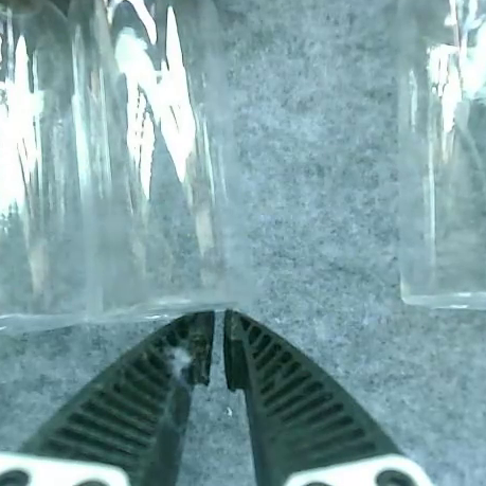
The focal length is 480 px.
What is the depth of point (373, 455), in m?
0.08
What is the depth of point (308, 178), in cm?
14.3
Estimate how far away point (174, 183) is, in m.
0.15
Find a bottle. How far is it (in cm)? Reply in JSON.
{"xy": [131, 31], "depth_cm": 13.2}
